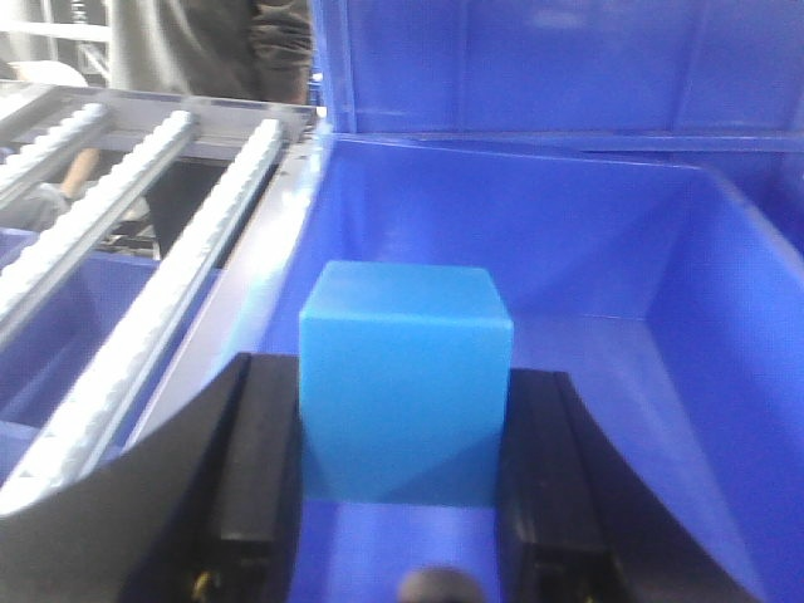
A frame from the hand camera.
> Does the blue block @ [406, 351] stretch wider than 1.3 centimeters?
yes
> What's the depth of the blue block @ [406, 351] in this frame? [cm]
9.8 centimeters
